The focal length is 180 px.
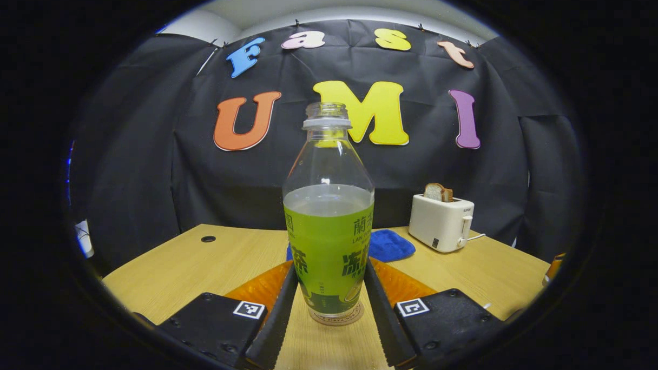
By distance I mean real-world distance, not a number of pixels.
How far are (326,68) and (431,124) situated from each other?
0.472 metres

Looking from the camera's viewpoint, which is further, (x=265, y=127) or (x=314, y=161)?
(x=265, y=127)

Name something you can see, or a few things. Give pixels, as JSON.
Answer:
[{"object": "water bottle", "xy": [328, 209]}]

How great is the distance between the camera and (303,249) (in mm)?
96

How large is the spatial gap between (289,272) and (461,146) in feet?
2.486

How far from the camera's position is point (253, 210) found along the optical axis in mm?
567

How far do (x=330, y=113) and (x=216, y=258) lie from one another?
1.428 ft

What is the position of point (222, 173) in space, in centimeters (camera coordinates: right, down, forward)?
(-39.7, -5.3, 55.5)

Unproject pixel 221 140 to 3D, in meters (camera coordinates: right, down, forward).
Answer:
(-0.414, -0.200, 0.557)

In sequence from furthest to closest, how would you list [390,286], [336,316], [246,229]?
1. [246,229]
2. [336,316]
3. [390,286]

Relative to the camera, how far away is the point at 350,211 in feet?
0.290

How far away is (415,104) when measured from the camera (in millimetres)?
536

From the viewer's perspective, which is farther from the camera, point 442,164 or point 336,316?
point 442,164

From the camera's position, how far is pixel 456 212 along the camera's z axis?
333mm

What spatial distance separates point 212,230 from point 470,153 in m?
1.074

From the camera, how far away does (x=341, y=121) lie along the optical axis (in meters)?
0.095

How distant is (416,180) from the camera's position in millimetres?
554

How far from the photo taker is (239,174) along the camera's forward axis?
55.6 cm
